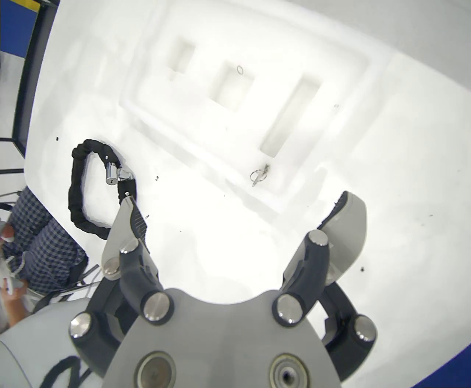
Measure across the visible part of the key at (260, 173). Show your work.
Physical span: about 2.8 cm
Edge pixels: (251, 180), (269, 168)
Span in the image = sqrt((269 - 251)^2 + (180 - 168)^2) = 22 px
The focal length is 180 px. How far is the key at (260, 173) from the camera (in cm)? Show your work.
Distance = focal length * physical span / span in the image = 180 * 2.8 / 22 = 22.9 cm
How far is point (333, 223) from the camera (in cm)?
8.6
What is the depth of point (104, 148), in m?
0.337
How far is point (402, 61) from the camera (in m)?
0.180
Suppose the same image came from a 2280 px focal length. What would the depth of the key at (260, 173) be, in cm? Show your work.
Distance = focal length * physical span / span in the image = 2280 * 2.8 / 22 = 290.2 cm
